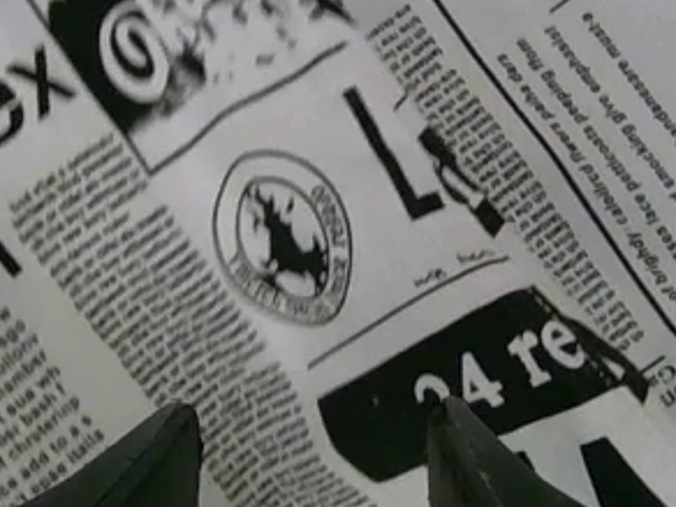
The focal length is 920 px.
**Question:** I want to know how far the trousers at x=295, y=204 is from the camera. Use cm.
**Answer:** 27.4cm

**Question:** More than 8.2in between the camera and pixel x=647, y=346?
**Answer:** yes

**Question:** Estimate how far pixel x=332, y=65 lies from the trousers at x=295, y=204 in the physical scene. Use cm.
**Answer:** 4.3cm

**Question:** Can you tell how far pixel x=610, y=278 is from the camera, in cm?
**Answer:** 27.0cm

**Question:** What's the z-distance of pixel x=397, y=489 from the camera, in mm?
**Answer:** 272mm

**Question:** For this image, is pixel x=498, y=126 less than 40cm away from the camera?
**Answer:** yes

